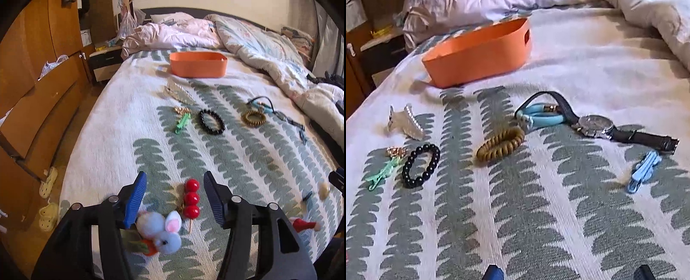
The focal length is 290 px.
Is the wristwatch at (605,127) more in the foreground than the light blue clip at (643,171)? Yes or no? no
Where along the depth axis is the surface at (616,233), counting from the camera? 19.5 centimeters
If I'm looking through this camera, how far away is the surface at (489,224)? 23.4 centimeters
